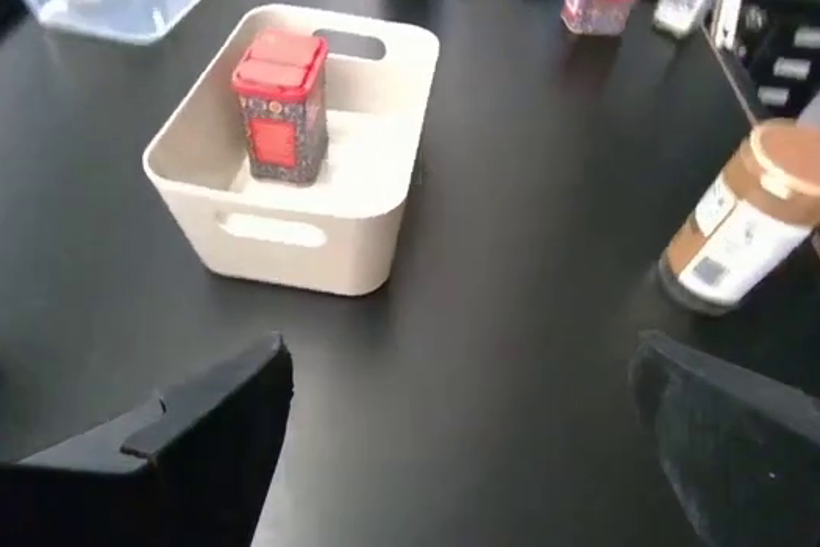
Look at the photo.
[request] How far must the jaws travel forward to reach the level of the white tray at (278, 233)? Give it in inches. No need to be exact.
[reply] About 7 inches
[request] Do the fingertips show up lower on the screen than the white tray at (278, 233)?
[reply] Yes
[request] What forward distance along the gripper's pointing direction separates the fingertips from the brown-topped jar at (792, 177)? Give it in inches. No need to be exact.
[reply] About 6 inches
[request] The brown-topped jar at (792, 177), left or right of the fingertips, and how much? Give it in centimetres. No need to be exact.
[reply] Right: 18 centimetres
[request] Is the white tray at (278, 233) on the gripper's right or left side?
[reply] Left
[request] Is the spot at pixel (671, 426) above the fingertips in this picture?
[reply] No
